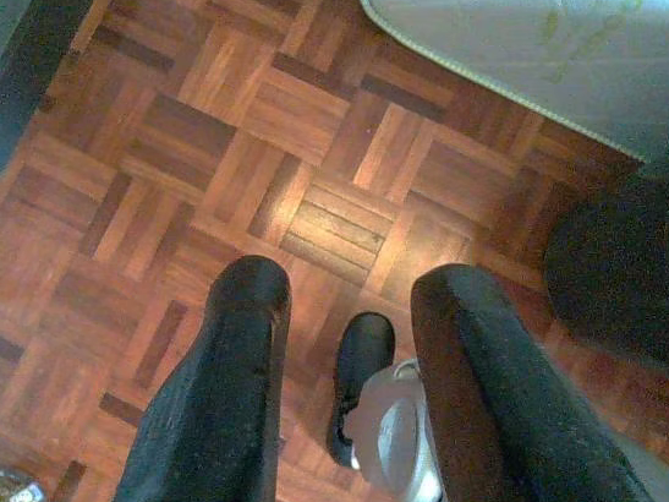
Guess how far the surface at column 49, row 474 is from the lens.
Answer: 63.7 cm
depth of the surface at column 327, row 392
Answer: 66.0 cm
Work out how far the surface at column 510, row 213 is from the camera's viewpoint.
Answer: 68.6 cm
